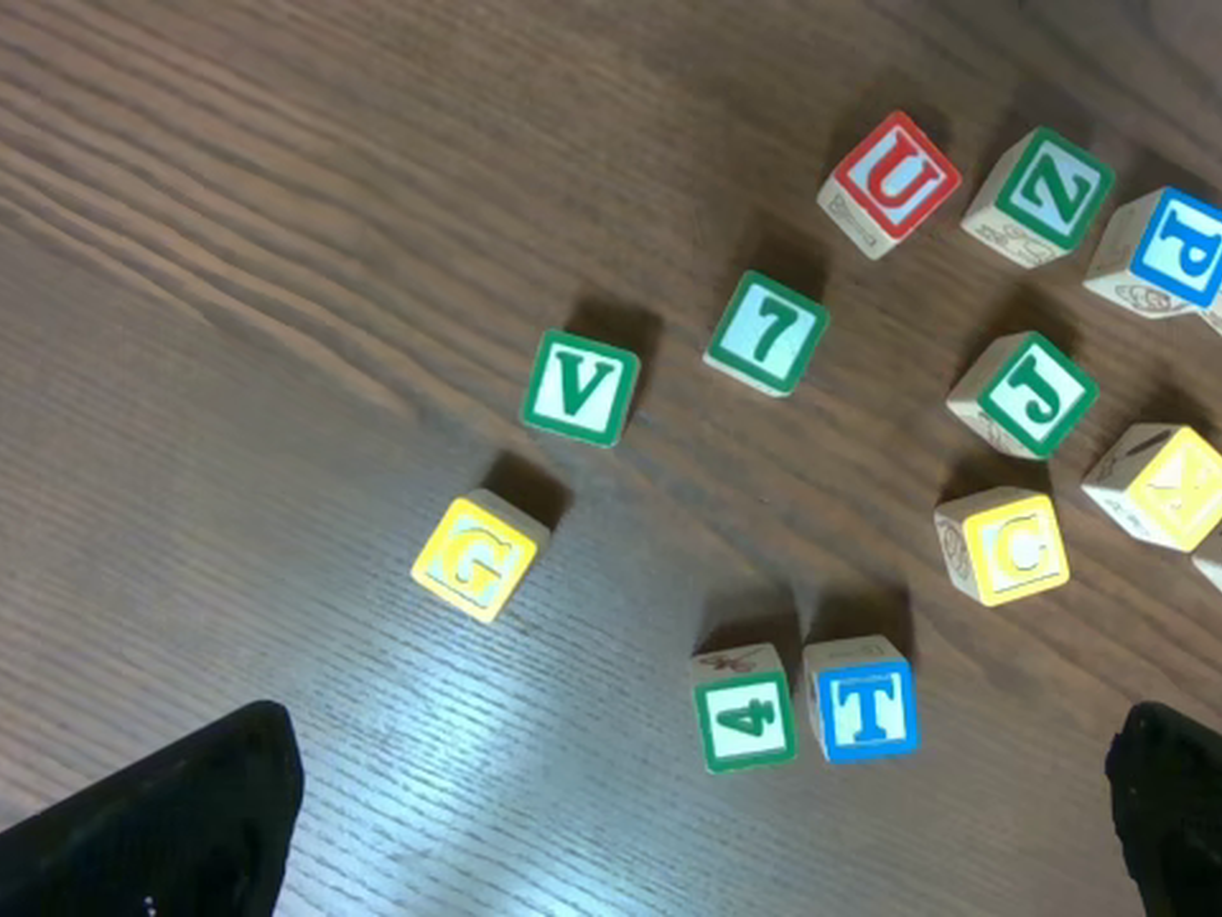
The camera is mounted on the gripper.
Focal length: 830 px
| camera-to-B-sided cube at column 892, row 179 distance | 10 in. |
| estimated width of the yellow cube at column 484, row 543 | 1 in. |
